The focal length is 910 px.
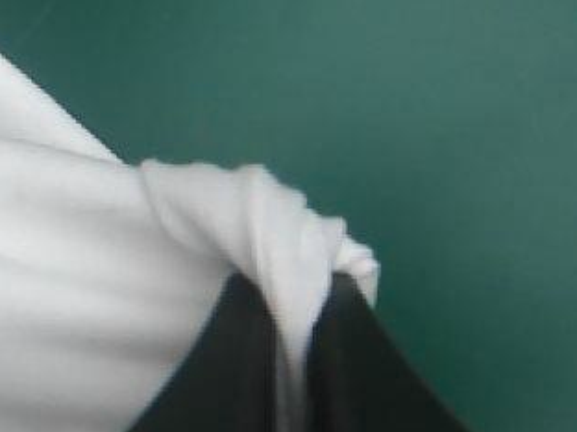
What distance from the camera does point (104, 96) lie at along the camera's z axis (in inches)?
7.93

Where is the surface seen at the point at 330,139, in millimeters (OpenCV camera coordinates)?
(9, -17, 198)

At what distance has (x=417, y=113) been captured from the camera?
0.197 metres

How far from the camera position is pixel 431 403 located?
89 mm

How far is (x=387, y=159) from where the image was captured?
197mm

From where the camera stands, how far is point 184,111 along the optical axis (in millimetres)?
201

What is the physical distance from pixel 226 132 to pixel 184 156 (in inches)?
0.42

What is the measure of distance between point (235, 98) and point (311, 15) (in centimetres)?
2.5

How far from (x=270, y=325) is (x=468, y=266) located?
0.326 ft

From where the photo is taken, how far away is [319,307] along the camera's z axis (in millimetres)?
108

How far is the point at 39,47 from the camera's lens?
0.665ft

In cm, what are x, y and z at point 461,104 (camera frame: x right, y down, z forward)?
(3.7, -2.4, 19.6)

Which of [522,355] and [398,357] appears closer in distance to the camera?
[398,357]

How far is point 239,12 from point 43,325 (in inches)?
3.14

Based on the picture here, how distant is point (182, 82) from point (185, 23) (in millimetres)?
13

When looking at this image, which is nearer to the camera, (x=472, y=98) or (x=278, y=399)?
(x=278, y=399)

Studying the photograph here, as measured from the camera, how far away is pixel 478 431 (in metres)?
0.196

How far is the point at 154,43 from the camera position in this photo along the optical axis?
0.201m

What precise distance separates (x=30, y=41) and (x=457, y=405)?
0.121 m

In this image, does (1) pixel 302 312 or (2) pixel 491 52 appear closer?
(1) pixel 302 312

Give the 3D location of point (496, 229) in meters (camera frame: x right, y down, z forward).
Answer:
(0.044, 0.003, 0.196)
